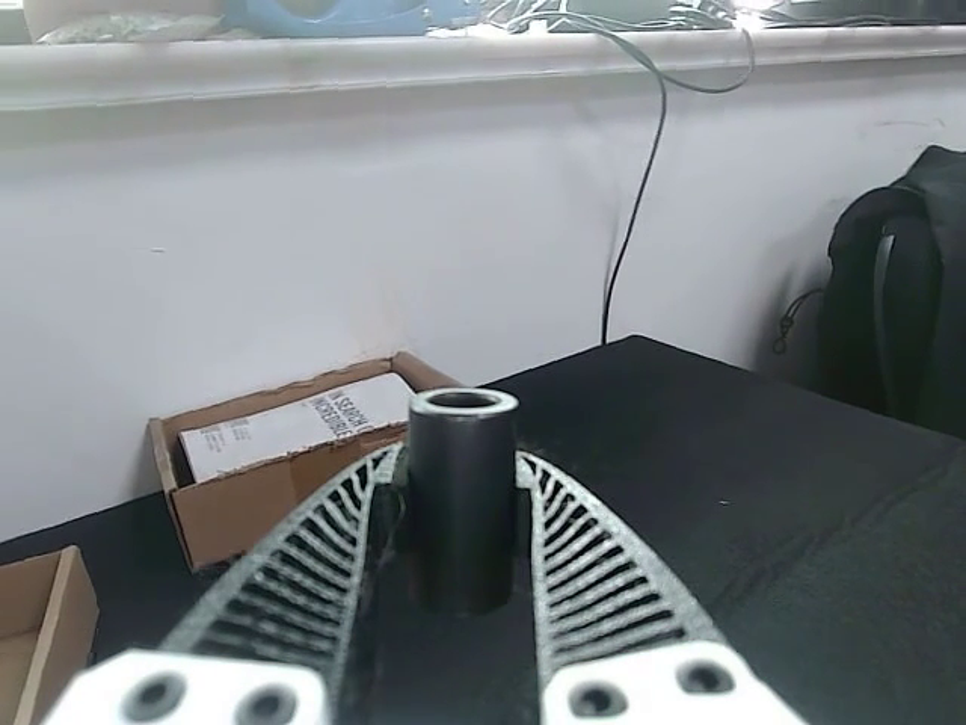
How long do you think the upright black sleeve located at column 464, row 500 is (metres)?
0.040 metres.
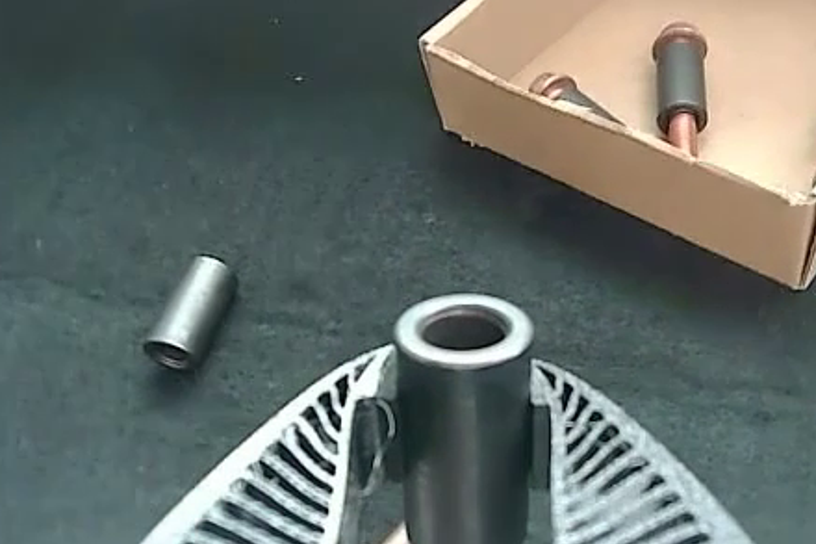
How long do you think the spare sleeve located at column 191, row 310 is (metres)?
0.042 metres.
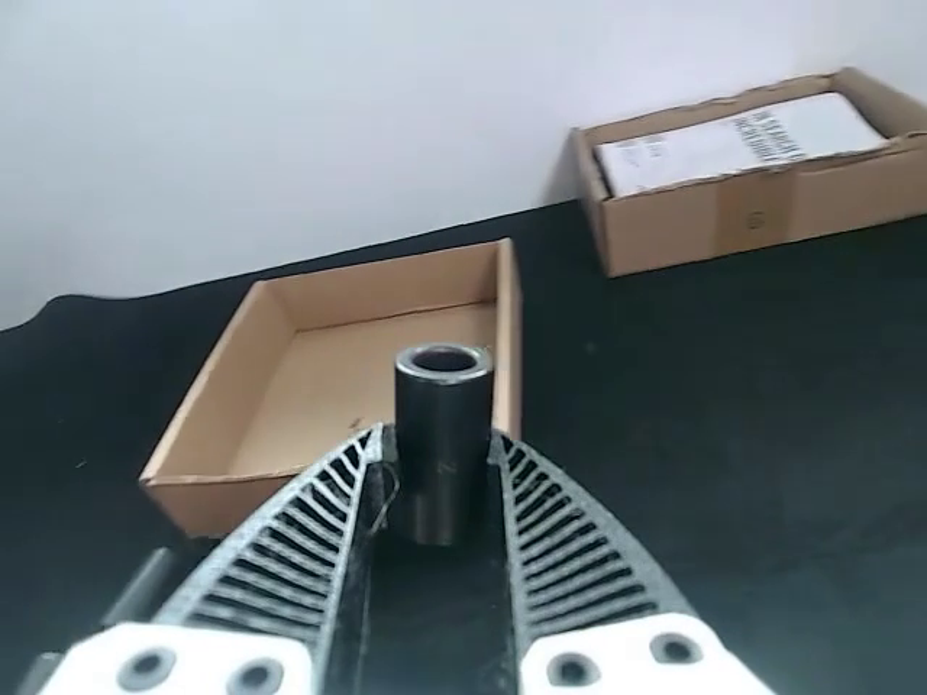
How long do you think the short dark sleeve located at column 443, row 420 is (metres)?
0.040 metres.
